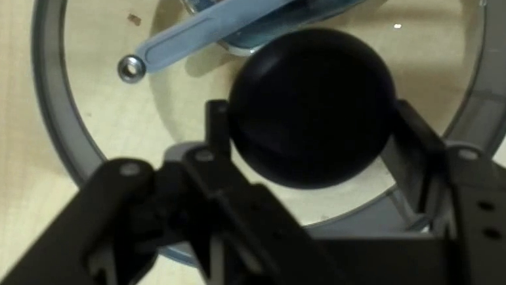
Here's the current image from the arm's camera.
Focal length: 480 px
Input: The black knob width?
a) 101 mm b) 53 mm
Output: b
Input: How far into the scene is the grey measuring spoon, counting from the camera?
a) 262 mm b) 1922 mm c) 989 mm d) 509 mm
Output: a
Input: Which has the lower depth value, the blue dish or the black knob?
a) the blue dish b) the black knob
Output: b
